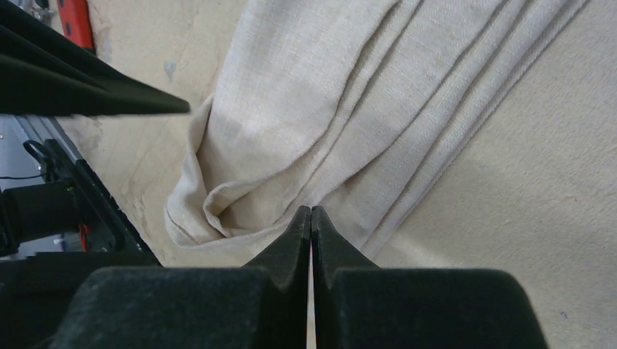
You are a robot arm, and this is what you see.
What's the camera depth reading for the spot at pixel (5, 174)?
0.566m.

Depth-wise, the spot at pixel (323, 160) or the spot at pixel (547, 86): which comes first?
The spot at pixel (547, 86).

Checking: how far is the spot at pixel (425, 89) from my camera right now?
0.147m.

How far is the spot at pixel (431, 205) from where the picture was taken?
0.158m.

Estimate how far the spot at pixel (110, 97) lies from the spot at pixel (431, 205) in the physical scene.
0.143m.

